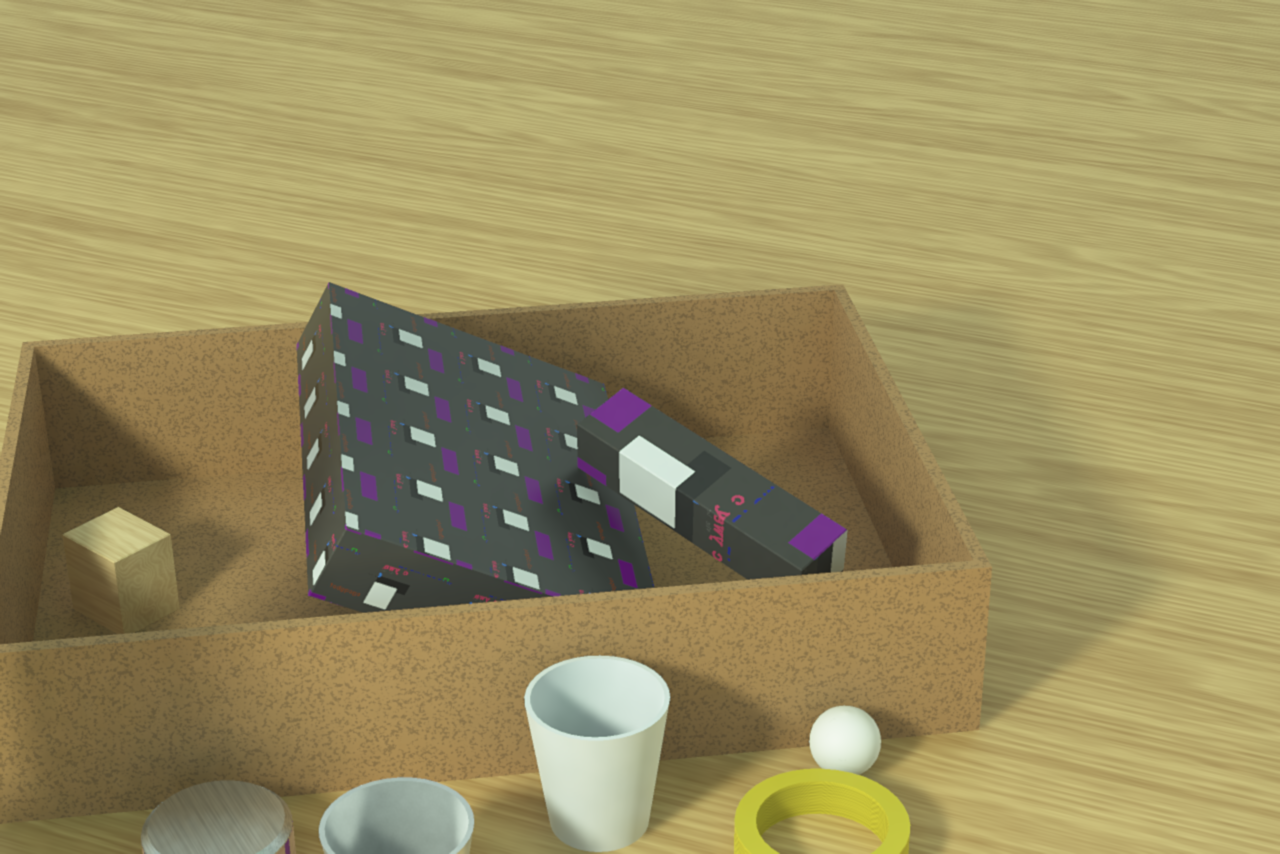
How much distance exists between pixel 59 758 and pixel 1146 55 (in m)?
1.579

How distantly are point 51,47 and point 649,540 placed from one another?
4.064ft

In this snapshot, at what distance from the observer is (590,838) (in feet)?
4.381

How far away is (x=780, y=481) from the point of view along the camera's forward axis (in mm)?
1708

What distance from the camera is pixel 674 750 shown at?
4.643 feet

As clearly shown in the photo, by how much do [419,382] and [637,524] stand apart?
0.559 ft

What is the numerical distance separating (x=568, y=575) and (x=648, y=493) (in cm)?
10.0

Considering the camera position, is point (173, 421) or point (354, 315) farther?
point (173, 421)

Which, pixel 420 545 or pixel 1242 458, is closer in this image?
pixel 420 545

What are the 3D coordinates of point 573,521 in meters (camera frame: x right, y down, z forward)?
(-0.042, 0.060, 1.470)

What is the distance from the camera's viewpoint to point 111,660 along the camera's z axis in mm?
1325

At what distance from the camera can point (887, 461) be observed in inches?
62.77

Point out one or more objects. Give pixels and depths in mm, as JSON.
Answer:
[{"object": "box", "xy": [705, 493], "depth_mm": 1458}]

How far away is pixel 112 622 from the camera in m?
1.534

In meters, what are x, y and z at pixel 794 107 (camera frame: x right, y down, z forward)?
(0.159, -0.329, 2.384)

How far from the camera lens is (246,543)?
5.369 ft

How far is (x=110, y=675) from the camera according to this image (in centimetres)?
133.0

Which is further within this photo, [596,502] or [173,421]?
[173,421]
